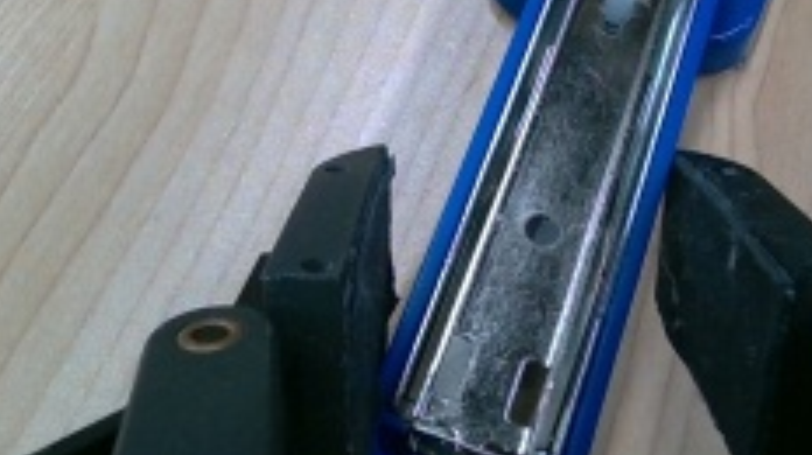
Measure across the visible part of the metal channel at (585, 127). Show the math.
Physical size ~ 2.0 cm
Endpoints: (508, 103), (652, 148)
Size in the image = sqrt((652 - 508)**2 + (148 - 103)**2) = 151 px
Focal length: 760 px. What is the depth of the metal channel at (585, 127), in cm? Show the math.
Depth = focal length * physical size / size in the image = 760 * 2.0 / 151 = 10.1 cm
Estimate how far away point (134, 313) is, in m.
0.125
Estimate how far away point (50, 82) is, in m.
0.139
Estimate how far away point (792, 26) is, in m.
0.142
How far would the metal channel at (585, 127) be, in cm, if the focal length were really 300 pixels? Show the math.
Depth = focal length * physical size / size in the image = 300 * 2.0 / 151 = 4.0 cm
